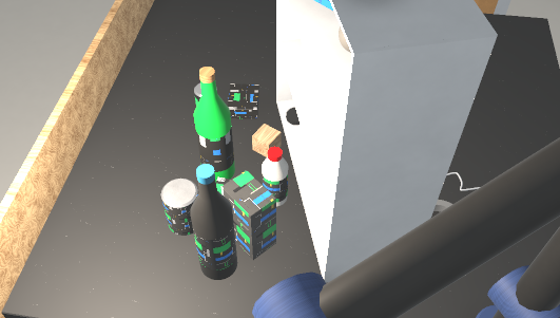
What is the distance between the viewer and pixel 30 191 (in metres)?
1.15

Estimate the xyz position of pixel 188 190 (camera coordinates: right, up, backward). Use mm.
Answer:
(-185, -64, -1153)

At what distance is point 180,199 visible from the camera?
1.14m

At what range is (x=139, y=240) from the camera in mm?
1205

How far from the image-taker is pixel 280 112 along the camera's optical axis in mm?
1440

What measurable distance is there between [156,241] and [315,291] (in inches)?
26.88

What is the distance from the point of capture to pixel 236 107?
4.636 ft

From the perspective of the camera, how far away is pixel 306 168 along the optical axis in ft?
4.35

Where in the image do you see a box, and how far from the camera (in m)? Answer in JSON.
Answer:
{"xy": [244, 100], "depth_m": 1.427}

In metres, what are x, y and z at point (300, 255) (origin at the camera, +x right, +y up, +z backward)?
(0.041, -0.197, -1.186)

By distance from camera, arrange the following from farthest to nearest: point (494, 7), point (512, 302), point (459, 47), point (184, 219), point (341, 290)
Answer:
point (494, 7)
point (184, 219)
point (512, 302)
point (459, 47)
point (341, 290)

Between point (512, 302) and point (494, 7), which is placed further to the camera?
point (494, 7)

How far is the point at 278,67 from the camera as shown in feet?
4.52

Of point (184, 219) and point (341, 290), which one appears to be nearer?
point (341, 290)

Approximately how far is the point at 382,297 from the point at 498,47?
1.25m

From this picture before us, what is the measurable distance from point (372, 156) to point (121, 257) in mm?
599

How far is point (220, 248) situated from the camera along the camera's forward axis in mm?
1061

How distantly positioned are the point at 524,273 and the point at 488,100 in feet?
2.16
